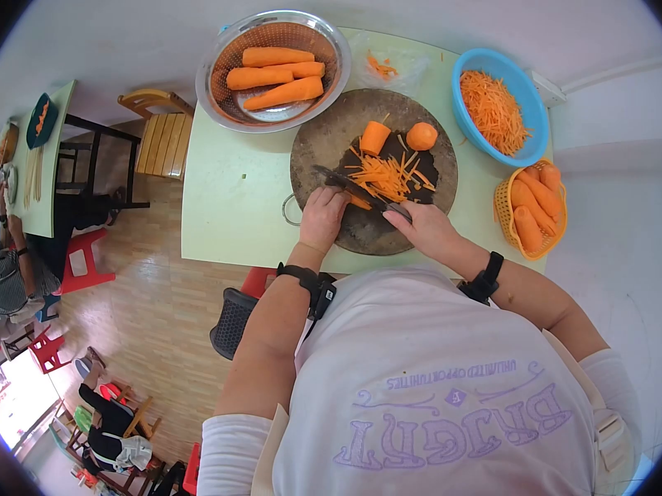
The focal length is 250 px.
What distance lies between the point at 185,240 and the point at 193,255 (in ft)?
0.129

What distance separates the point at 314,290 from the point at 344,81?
0.373 meters

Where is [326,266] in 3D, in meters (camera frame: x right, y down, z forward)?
(-0.010, 0.038, 0.514)

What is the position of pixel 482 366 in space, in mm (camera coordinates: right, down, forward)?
(121, 97, 161)

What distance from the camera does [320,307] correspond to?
16.60 inches

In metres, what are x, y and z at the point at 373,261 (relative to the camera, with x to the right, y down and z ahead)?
(0.090, 0.029, 0.530)

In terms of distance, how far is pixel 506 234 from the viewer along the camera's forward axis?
51.9 centimetres

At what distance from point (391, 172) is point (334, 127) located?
5.52 inches

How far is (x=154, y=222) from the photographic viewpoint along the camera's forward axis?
46.34 inches

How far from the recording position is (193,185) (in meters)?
0.489

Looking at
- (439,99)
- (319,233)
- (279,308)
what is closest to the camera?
(279,308)

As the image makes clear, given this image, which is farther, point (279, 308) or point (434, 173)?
point (434, 173)

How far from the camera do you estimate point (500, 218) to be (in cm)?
51.3

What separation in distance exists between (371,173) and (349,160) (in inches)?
1.97

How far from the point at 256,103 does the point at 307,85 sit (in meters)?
0.110

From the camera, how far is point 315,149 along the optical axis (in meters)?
0.460

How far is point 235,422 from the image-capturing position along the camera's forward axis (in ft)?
0.572

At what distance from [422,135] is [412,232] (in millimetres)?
191

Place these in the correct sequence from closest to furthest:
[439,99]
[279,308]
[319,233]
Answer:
1. [279,308]
2. [319,233]
3. [439,99]

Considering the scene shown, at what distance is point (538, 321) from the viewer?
0.806 ft

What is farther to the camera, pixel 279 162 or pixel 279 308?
pixel 279 162

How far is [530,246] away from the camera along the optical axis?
460mm
